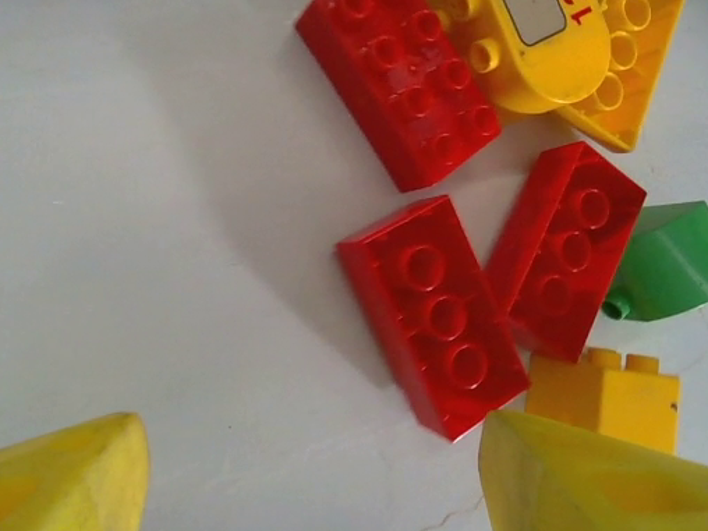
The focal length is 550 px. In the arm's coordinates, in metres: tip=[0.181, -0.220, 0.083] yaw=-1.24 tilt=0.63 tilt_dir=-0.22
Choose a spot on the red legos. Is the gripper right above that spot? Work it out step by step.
Red legos: at (432, 314)
Going straight down, the gripper lands at: (230, 375)
Offset right in the image: about 0.055 m
Offset up in the image: about 0.017 m
Image right, in the arm's axes = (cos(yaw), sin(yaw)) = (cos(-1.24), sin(-1.24)) = (0.325, -0.946)
Image up, in the arm's axes = (-sin(yaw), cos(yaw)) = (0.946, 0.325)
Move = offset right * image right + offset up * image up = 0.055 * (0.325, -0.946) + 0.017 * (0.946, 0.325) = (0.034, -0.047) m
Target = tip + move = (0.181, -0.220) + (0.034, -0.047) = (0.215, -0.267) m
Length of the move = sqrt(0.034^2 + (-0.047)^2) = 0.058 m
Lined up (within 0.02 m)? 0.058 >= 0.02, so no
